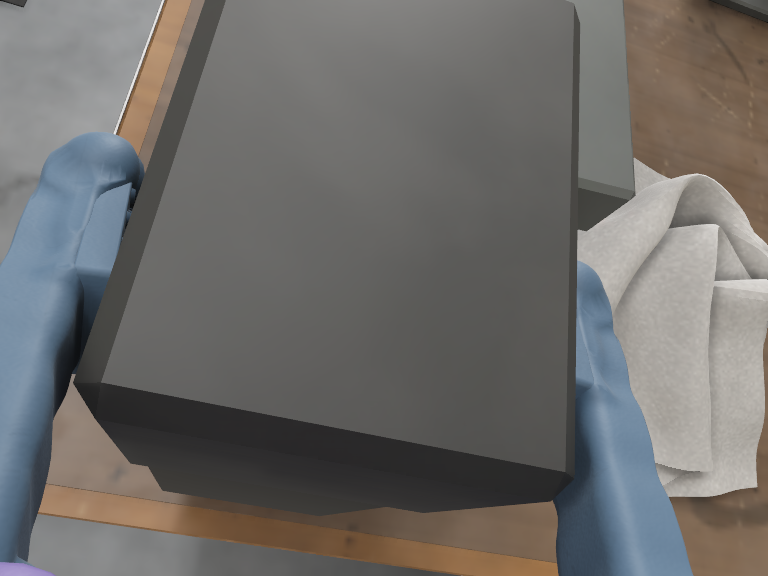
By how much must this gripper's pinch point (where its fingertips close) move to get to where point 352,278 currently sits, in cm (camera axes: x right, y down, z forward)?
(0.4, 0.5, -4.1)

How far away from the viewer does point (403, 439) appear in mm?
88

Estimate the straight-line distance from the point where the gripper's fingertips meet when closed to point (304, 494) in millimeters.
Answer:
70

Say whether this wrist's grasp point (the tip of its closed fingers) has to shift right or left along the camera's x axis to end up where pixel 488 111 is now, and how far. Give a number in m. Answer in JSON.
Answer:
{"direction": "right", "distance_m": 0.028}

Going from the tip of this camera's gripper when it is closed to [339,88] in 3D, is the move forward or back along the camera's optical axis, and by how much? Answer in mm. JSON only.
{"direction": "back", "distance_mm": 29}

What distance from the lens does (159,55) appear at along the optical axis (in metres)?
0.375

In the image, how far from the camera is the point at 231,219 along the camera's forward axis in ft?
0.302

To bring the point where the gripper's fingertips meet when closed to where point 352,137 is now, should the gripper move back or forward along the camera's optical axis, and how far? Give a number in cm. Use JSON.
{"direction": "back", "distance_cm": 3.2}

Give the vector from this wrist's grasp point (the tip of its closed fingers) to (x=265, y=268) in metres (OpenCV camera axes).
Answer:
(-0.008, 0.003, -0.045)

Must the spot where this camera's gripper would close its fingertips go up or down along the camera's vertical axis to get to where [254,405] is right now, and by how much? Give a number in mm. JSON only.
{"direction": "down", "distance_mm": 22}

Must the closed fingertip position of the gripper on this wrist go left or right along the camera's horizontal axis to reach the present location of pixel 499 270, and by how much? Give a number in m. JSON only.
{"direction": "right", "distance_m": 0.028}

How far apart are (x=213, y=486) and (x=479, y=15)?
14.6cm

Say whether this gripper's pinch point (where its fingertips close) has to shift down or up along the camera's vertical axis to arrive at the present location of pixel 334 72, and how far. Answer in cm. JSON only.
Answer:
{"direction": "up", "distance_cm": 3.1}

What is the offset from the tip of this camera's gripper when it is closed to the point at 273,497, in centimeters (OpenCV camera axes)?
(-2.5, 7.1, 5.8)

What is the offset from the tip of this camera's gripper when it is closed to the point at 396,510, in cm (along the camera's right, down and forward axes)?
(1.6, 12.2, 18.9)

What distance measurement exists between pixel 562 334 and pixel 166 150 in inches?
2.69

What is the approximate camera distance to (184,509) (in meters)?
0.299

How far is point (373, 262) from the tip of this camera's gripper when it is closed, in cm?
4.0

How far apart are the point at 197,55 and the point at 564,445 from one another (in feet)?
0.279

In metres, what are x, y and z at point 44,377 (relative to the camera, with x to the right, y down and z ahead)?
(-0.041, 0.011, 0.076)
